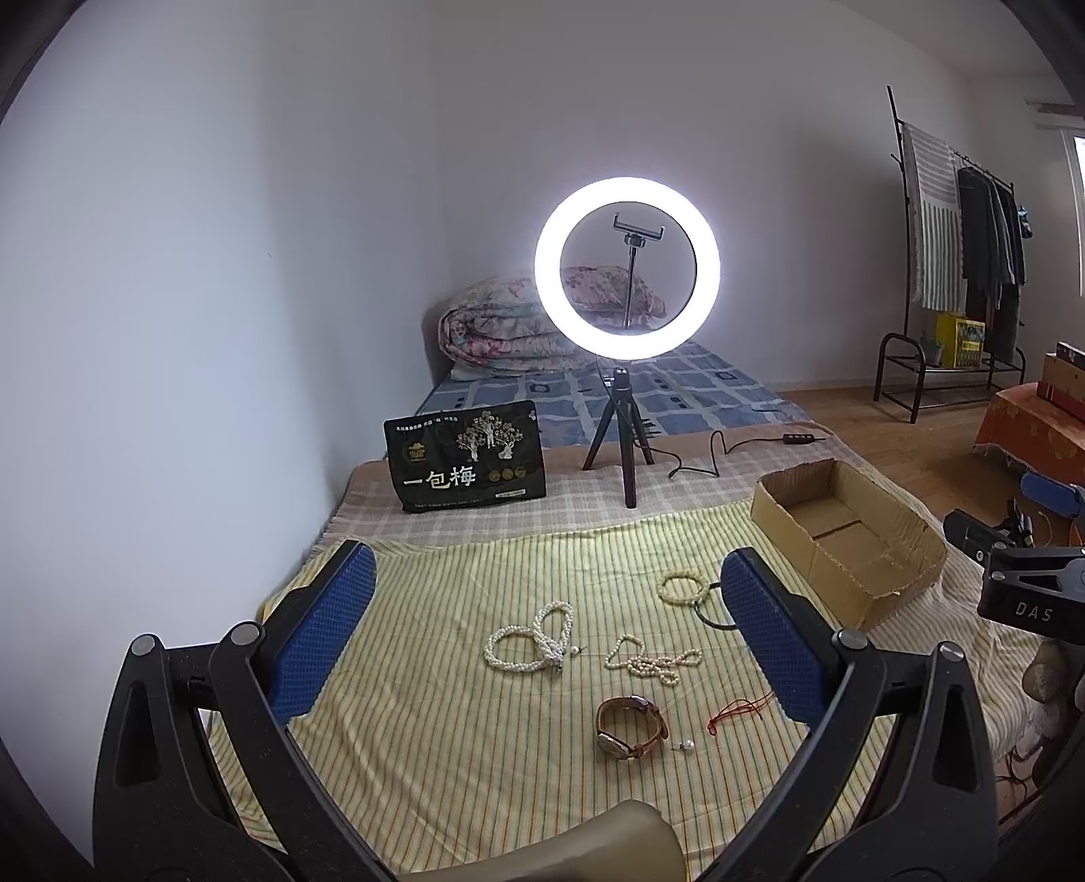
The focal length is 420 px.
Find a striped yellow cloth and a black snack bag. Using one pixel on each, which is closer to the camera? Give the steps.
Striped yellow cloth: pixel (449, 758), depth ≈ 26.5 cm
Black snack bag: pixel (483, 454), depth ≈ 63.1 cm
Depths: 26.5 < 63.1
Closer: striped yellow cloth
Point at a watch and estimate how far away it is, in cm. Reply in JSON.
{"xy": [612, 745], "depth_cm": 26.4}
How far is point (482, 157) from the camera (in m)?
1.507
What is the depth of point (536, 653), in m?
0.376
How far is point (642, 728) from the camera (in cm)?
28.4
